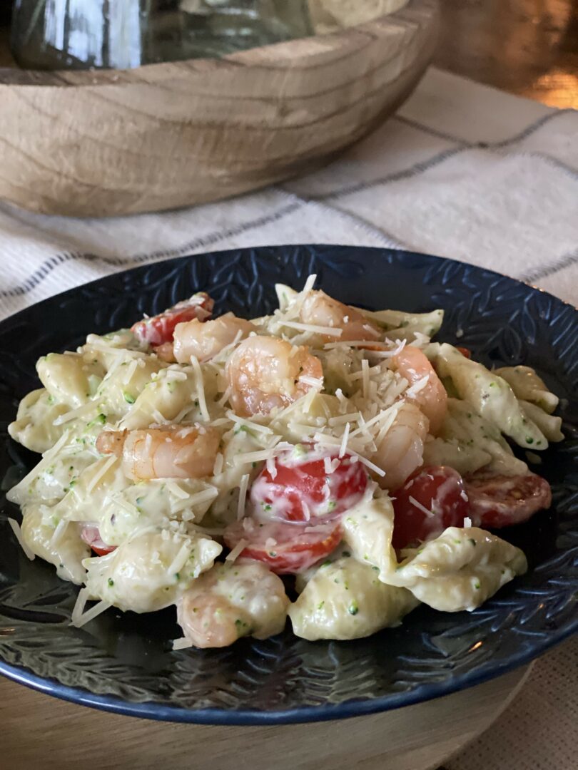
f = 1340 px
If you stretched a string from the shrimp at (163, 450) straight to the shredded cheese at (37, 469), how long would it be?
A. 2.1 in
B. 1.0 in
A
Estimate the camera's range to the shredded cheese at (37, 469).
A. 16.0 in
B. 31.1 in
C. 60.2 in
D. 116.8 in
A
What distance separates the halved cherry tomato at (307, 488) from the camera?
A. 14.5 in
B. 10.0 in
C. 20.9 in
A
